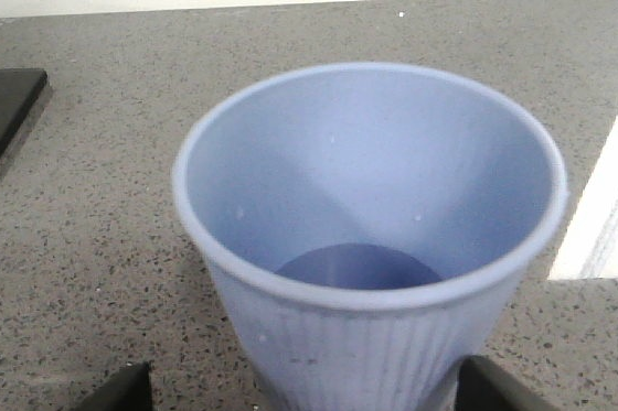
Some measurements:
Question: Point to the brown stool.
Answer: not in this picture

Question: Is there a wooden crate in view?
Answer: nope

Question: What is the distance between the camera and the pale blue ribbed cup at column 371, row 220?
Answer: 174 mm

